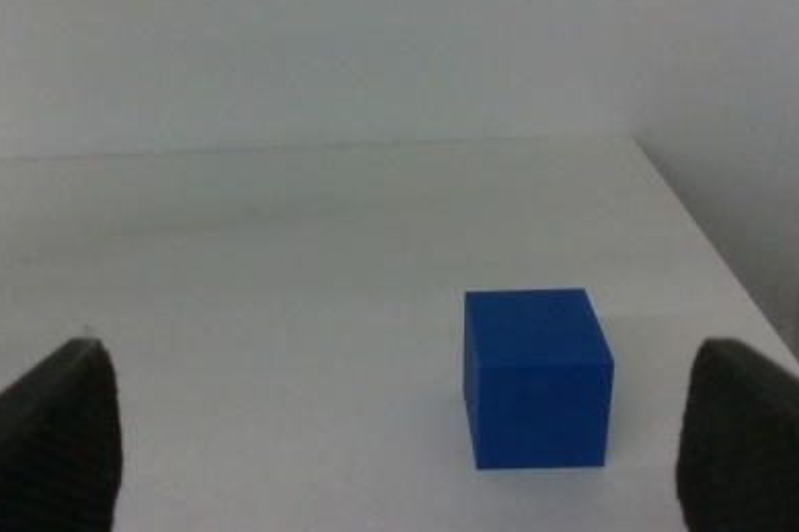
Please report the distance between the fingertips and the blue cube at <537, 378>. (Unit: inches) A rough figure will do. roughly 9 inches
